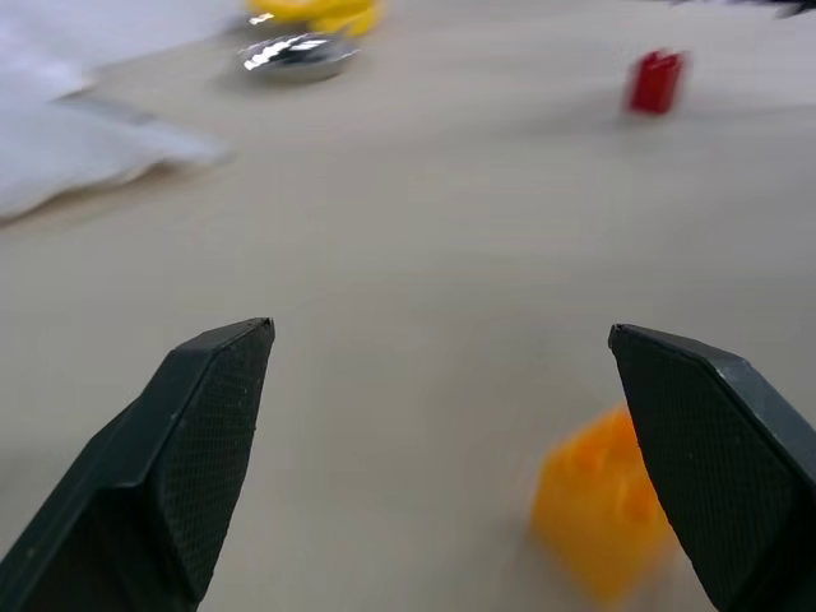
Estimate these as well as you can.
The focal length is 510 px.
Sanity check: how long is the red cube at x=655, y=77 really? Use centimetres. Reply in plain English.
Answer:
4.8 centimeters.
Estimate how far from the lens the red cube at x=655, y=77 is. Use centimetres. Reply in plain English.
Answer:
Its depth is about 37.0 centimeters.
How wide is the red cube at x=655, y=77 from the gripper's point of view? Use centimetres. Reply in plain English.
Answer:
I'd say 3.2 centimeters.
